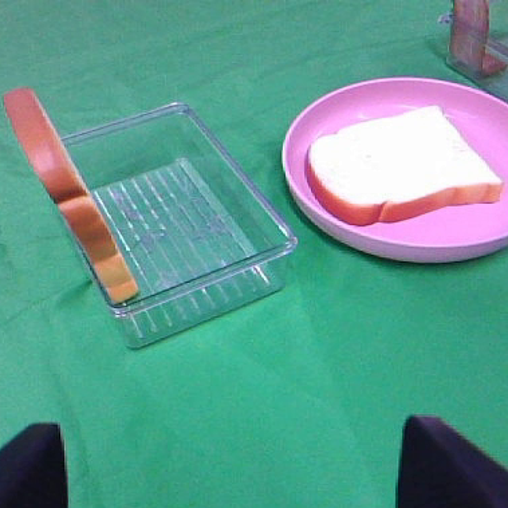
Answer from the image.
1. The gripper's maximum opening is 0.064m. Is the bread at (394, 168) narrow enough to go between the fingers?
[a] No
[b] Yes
a
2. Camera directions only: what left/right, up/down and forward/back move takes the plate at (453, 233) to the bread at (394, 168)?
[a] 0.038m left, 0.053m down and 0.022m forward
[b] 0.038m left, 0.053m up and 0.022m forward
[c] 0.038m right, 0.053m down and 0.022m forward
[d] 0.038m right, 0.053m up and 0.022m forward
b
